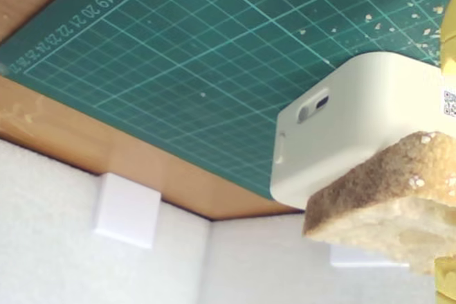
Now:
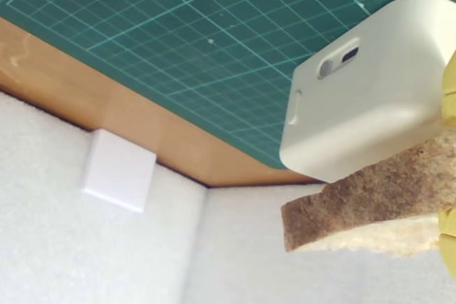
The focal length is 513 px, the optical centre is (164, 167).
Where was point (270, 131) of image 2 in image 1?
[262, 167]
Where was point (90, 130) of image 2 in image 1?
[99, 174]
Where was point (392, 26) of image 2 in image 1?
[355, 77]
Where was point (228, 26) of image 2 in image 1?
[217, 82]
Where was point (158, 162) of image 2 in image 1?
[163, 200]
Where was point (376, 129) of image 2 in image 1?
[347, 166]
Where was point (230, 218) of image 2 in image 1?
[234, 249]
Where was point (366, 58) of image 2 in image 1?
[336, 104]
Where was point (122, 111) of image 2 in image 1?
[128, 156]
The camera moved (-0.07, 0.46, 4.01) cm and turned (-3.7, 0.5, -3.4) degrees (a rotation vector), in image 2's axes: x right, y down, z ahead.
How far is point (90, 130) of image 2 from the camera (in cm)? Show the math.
Same point in image 1: (99, 174)
Lens distortion: small
Without the rotation = (99, 174) rotated by (3.7, -0.5, 3.4) degrees = (95, 137)
Parallax in y = 137 - 130 = 7 px, too small to triangulate
Depth ~ 51.9 cm
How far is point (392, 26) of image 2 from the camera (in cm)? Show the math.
Same point in image 1: (355, 77)
Lens distortion: small
Without the rotation = (355, 77) rotated by (3.7, -0.5, 3.4) degrees = (358, 54)
Parallax in x = 358 - 392 = -34 px
Pixels from centre = 358 - 164 = 194 px
Depth = (focal length * move right - pixels from centre * move ahead) / parallax = (513 * (-0.07) - 194 * 4.01) / (-34) = (-35.91 - 777.94) / (-34) = -813.85 / (-34) = 23.9 cm
